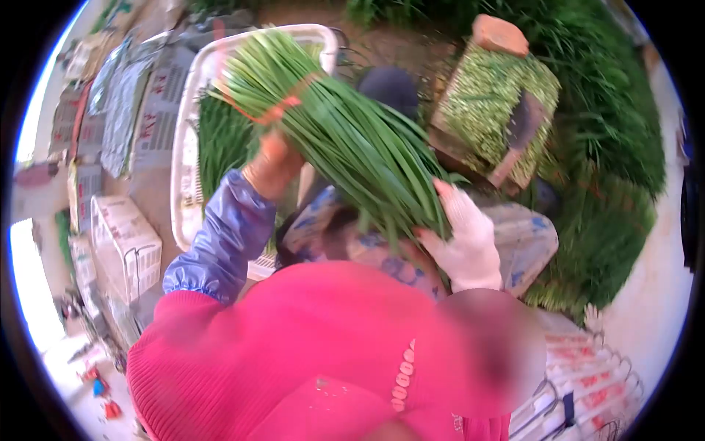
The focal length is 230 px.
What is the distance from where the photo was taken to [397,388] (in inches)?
5.40

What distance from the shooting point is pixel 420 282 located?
275 mm

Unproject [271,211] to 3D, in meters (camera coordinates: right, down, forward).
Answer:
(-0.117, -0.006, 0.302)

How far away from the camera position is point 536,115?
413mm

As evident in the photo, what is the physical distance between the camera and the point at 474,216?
0.23 meters

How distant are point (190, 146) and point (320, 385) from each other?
734mm

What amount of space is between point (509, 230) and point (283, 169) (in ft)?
1.38

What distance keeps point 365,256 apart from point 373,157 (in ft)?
0.42

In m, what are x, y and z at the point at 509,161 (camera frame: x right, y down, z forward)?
(0.387, -0.134, 0.455)

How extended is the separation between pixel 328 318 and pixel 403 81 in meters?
0.81

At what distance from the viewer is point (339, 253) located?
0.989 feet

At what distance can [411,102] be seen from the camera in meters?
0.72

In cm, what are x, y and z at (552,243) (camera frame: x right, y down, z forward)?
(40.8, 5.8, 32.7)

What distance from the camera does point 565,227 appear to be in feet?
2.01

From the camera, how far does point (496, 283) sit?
23.6 cm

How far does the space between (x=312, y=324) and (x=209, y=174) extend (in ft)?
2.06

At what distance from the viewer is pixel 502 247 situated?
1.208ft

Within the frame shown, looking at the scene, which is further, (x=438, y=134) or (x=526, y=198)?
(x=526, y=198)

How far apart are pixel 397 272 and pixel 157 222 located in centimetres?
130.0
